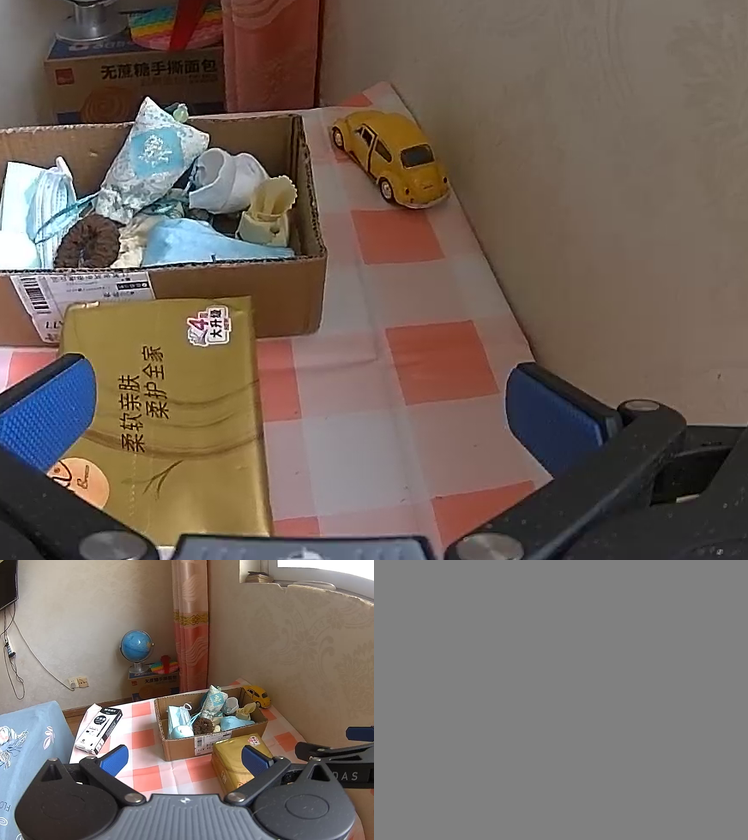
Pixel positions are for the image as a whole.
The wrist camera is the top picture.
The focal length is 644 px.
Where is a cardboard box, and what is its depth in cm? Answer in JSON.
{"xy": [309, 280], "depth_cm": 33.5}
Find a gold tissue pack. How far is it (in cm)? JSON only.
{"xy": [176, 417], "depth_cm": 25.5}
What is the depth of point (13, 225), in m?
0.377
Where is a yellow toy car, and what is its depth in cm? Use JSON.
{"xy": [395, 157], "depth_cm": 45.4}
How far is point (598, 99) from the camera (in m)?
0.284
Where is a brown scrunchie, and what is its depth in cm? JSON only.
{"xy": [88, 242], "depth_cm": 35.8}
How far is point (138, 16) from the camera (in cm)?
117.4
